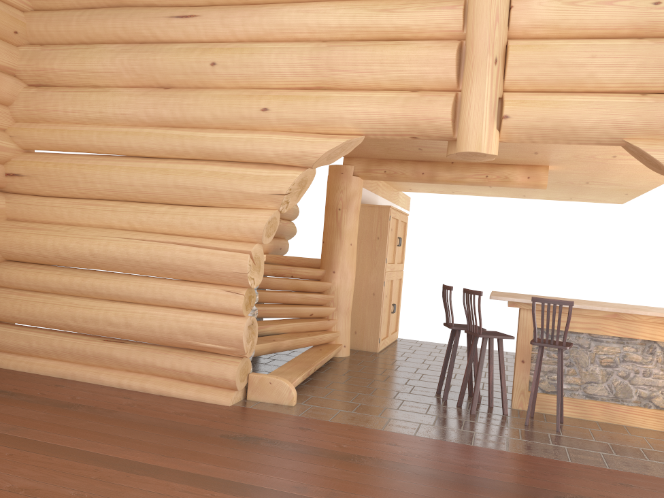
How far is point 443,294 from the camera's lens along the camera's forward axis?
721 cm

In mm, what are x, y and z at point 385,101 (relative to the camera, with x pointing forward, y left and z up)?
(5637, -499, 1378)

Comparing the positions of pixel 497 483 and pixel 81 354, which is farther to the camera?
pixel 81 354

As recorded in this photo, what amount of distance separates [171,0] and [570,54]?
13.4 feet

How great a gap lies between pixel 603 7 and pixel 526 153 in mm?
2572

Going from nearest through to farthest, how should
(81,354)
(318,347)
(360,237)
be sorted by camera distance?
1. (81,354)
2. (318,347)
3. (360,237)

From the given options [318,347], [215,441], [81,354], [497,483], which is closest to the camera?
[497,483]

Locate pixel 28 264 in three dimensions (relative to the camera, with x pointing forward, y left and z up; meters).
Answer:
(6.85, 3.44, -0.17)

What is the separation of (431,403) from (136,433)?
3269 millimetres

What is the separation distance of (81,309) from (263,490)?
347 cm

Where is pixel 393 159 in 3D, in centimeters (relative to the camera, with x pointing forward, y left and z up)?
(903, -92, 134)

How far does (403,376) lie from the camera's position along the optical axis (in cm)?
811

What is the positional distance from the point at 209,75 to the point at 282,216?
420cm

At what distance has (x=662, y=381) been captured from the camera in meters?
6.49

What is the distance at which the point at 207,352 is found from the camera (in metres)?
6.26

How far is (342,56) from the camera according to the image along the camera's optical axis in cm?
574

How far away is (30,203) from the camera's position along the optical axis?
686cm

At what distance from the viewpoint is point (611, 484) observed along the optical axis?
468 cm

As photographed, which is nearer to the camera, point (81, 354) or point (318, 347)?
point (81, 354)

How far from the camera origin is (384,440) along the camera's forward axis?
17.4 ft

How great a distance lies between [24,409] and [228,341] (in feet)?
6.17

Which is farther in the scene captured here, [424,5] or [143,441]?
[424,5]

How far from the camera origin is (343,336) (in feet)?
30.2
